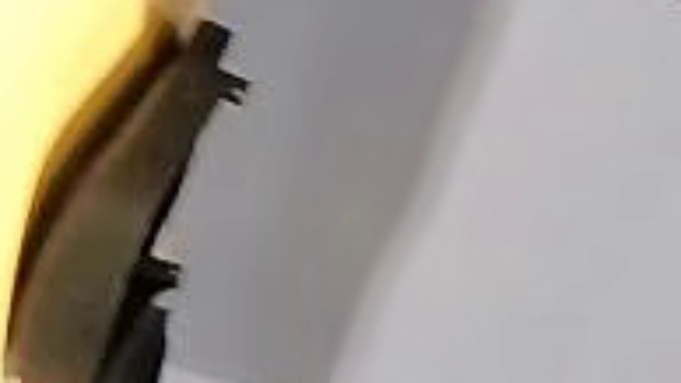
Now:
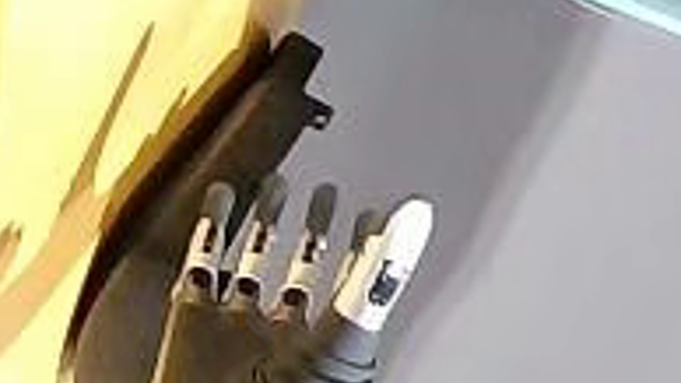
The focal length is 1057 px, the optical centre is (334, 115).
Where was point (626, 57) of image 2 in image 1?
out of view
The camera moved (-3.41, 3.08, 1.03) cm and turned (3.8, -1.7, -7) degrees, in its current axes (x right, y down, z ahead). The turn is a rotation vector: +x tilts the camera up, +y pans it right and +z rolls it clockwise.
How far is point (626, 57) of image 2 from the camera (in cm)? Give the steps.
In image 1: out of view, so can't triangulate
Estimated depth: about 96.2 cm
